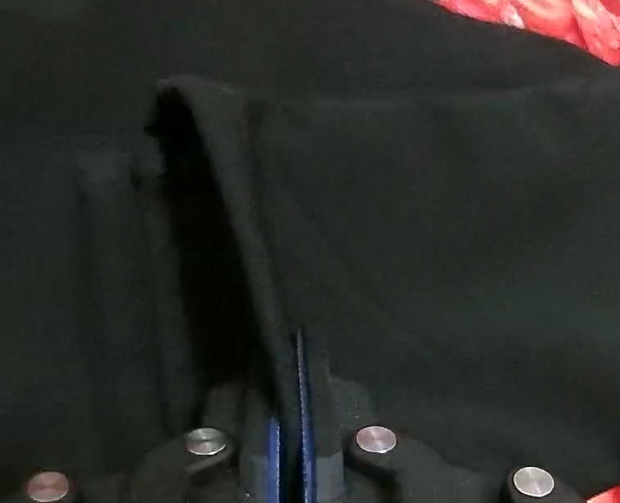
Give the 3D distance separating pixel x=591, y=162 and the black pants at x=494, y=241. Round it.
About 0.06 metres.
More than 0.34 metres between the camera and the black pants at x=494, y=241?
No.
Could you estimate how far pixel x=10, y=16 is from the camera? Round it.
About 0.12 metres.
